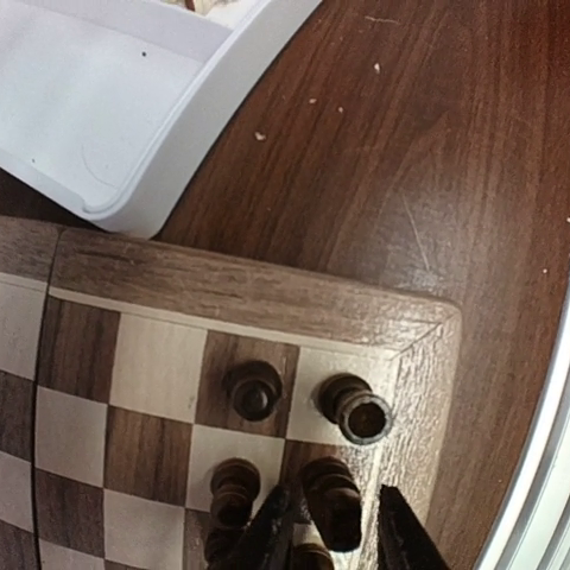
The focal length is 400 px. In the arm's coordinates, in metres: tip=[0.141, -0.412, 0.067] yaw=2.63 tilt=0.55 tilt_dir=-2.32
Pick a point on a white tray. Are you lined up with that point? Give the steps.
White tray: at (99, 100)
Where the gripper would land: (336, 503)
Error right in the image ≈ -0.097 m
Error up in the image ≈ 0.140 m
Image right, in the arm's axes = (cos(yaw), sin(yaw)) = (cos(2.63), sin(2.63)) = (-0.872, 0.490)
Image up, in the arm's axes = (-sin(yaw), cos(yaw)) = (-0.490, -0.872)
Move = error right × image right + error up × image up = -0.097 × (-0.872, 0.490) + 0.140 × (-0.490, -0.872) = (0.016, -0.170) m
Target = tip + move = (0.141, -0.412) + (0.016, -0.170) = (0.157, -0.582) m
Length of the move = √(0.016² + (-0.170)²) = 0.171 m
Lined up (within 0.02 m)? 0.171 ≥ 0.02, so no
